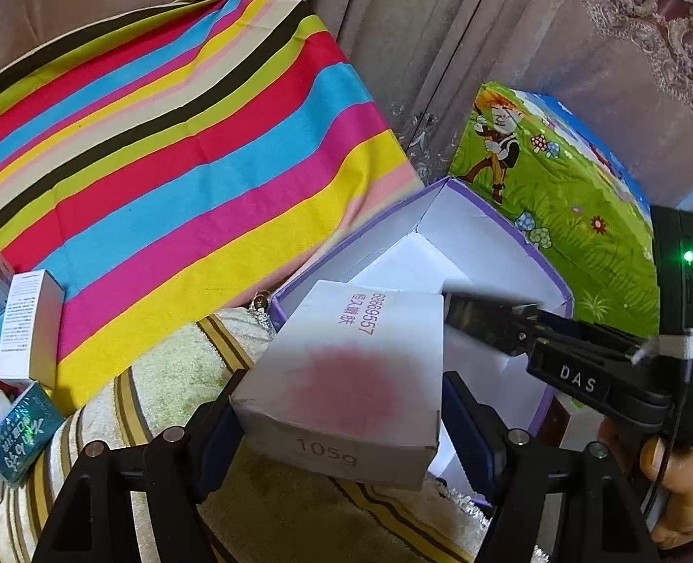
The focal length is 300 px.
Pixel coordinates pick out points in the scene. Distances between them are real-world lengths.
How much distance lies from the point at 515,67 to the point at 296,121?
2.505 ft

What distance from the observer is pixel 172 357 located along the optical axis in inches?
5.58

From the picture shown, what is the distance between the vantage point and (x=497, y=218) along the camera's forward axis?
1.155ft

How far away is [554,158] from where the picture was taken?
43.8cm

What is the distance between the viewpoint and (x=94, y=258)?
0.188 m

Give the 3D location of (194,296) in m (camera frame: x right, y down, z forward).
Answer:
(-0.109, 0.010, 0.198)

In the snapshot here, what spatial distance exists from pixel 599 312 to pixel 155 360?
0.751 meters

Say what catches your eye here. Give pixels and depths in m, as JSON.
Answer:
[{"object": "purple-rimmed white box", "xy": [479, 227], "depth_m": 0.374}, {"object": "striped cloth", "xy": [179, 148], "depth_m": 0.276}, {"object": "white carton", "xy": [351, 376], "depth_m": 0.095}, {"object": "beige striped towel", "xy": [302, 518], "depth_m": 0.084}]

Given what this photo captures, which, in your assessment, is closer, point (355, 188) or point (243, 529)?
point (243, 529)

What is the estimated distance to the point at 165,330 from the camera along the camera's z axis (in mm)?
180

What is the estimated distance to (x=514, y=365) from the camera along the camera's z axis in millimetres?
345

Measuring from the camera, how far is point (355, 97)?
28.9 centimetres

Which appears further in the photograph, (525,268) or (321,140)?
(525,268)

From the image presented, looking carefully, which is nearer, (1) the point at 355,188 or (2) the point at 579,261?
(1) the point at 355,188

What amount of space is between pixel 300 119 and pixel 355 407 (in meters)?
0.311

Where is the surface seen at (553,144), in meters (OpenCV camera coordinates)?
(0.384, -0.259, 0.426)

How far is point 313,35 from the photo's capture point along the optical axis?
29.0cm

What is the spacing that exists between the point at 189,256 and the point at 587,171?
0.630 m
